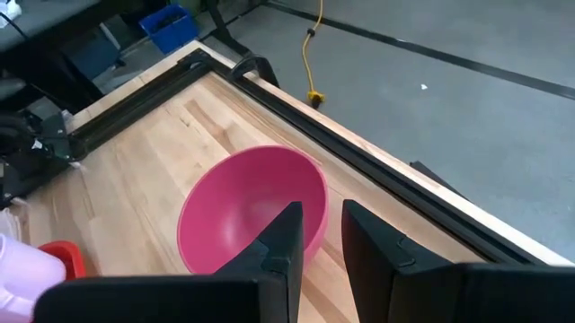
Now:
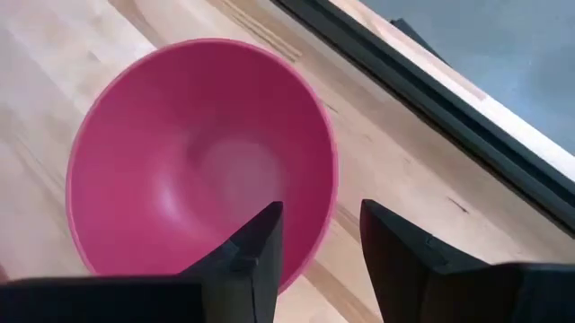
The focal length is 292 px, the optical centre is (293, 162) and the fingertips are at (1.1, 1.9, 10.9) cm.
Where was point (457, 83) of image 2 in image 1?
[424, 181]
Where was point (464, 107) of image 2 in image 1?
[424, 191]
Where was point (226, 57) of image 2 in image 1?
[275, 155]
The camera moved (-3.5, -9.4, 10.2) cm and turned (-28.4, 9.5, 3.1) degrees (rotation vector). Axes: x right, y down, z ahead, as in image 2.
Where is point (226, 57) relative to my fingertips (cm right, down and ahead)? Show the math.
In image 1: (275, 155)
Lens distortion: small
Corrected for the turn = (275, 155) rotated by (28.4, -9.5, -3.1) degrees = (213, -5)
Disparity in y = -5 - 57 = -62 px
Pixels from centre = -5 - 162 = -167 px
Depth = (focal length · move down - pixels from centre · move ahead) / disparity = (292 · (-9.4) - (-167) · 10.2) / (-62) = (-2744.8 - (-1703.4)) / (-62) = -1041.4 / (-62) = 16.8 cm
Right of the camera = (x - centre x) · depth / focal length = (226 - 293) · 16.8 / 292 = -3.9 cm
Down from the camera = (y - centre y) · depth / focal length = (57 - 162) · 16.8 / 292 = -6.0 cm
From the fingertips = (right, down, depth) - fingertips = (-3.9, -6.0, 16.8) - (1.1, 1.9, 10.9) = (-5.0, -7.9, 5.9) cm
Would closing now pinch that exact spot? no
